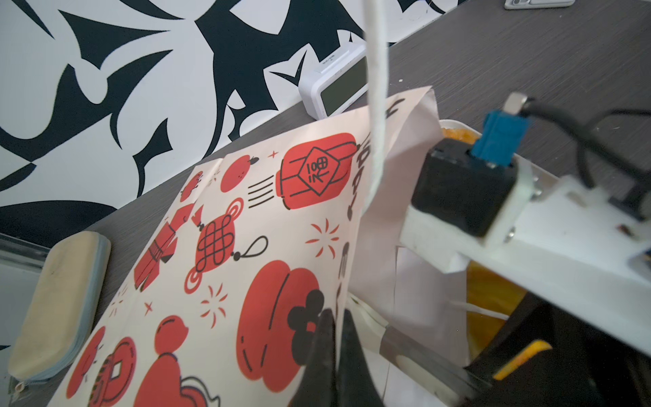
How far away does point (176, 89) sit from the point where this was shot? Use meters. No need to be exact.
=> 0.39 m.
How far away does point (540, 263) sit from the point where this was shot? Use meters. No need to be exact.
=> 0.07 m.
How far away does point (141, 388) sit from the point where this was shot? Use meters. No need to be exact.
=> 0.15 m.
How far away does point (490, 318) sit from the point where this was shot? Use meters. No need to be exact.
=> 0.19 m.
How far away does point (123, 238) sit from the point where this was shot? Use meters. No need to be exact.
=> 0.39 m.
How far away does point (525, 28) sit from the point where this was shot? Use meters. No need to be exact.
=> 0.43 m.
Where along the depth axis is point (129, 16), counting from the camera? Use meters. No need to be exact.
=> 0.32 m.
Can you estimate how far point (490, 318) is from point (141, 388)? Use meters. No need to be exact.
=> 0.26 m.
